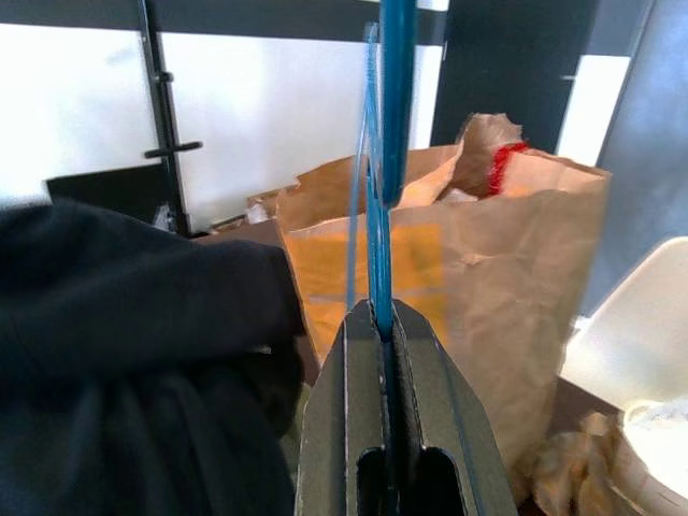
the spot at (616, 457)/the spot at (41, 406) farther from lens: The spot at (616, 457).
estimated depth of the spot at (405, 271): 21.4 cm.
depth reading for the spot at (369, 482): 6.6 cm.
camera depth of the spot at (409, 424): 7.2 cm.
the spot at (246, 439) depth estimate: 29.0 cm.
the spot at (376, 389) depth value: 7.5 cm.
